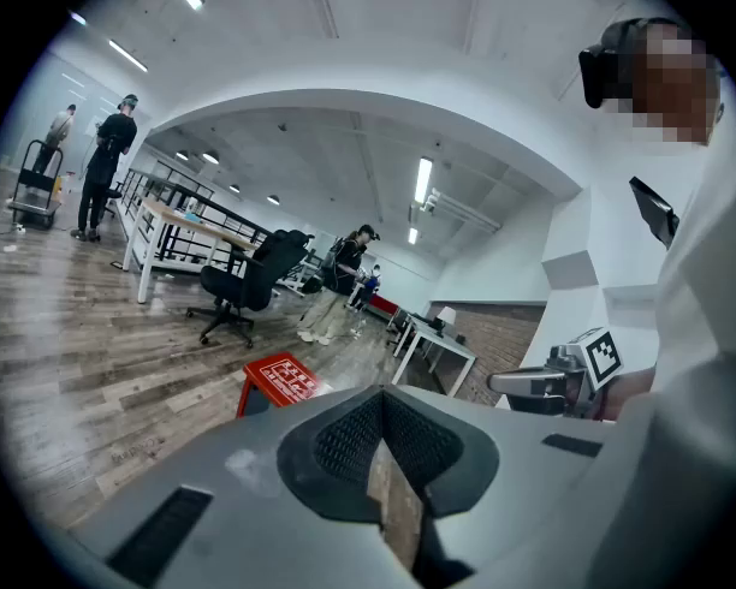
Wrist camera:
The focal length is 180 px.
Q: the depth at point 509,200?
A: 2.3 m
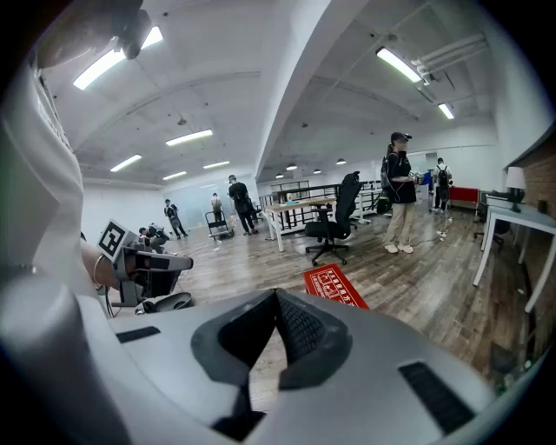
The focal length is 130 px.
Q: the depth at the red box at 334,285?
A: 0.5 m
